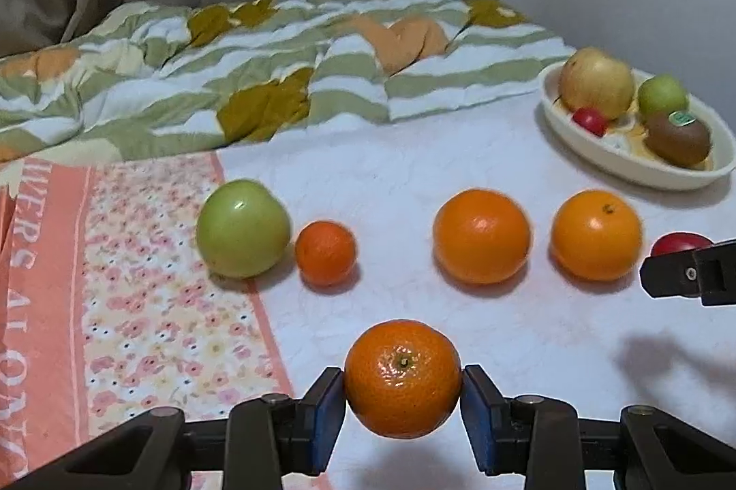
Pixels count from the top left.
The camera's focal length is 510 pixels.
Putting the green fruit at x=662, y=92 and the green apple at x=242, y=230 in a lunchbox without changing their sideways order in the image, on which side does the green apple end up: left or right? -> Left.
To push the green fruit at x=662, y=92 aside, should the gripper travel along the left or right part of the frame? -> Right.
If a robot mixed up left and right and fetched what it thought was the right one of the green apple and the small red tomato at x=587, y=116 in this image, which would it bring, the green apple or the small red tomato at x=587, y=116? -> The green apple.
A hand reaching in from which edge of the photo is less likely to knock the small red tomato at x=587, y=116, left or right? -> Left.
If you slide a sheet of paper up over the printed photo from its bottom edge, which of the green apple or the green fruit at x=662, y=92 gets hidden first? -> The green apple.
